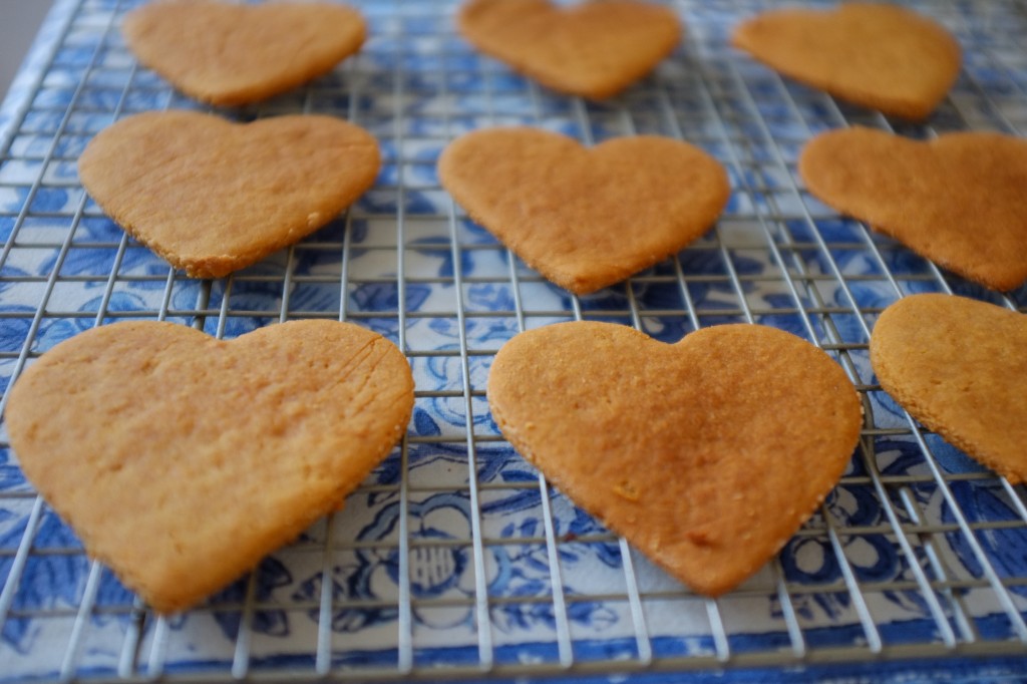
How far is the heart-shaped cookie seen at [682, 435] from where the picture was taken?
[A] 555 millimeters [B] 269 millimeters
B
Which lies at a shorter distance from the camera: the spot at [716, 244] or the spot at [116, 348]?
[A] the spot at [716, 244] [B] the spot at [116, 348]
B
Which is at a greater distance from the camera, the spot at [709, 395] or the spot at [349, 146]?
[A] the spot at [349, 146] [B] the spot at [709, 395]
A
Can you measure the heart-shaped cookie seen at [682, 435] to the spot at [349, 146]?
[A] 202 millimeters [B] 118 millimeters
B
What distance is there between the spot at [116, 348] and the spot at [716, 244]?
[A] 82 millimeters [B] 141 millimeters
B
